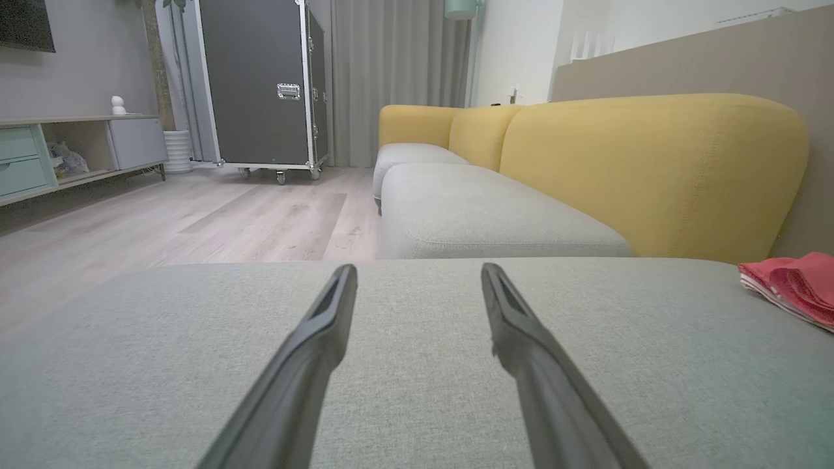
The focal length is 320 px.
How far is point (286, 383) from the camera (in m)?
0.062
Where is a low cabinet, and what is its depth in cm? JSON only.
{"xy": [71, 154], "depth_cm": 178.3}
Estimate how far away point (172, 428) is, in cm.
19.8
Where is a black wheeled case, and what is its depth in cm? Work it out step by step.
Location: (261, 84)
Opposite edges: (210, 93), (316, 89)
Apparent span = √((316 - 210)² + (93 - 89)²) = 106 px
Real span ≈ 72.8 cm
Depth = focal length · real span / apparent span = 320 · 72.8 / 106 = 219.8 cm
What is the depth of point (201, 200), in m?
1.970
